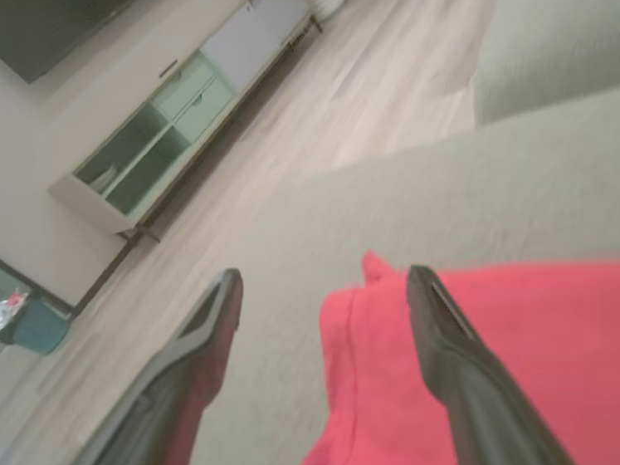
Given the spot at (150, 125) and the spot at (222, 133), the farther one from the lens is the spot at (222, 133).
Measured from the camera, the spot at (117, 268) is 222 cm away.
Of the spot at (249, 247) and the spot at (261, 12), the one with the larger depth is the spot at (261, 12).
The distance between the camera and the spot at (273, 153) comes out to 182 cm.
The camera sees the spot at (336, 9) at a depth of 313 cm.
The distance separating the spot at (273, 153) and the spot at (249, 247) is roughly 143 cm.
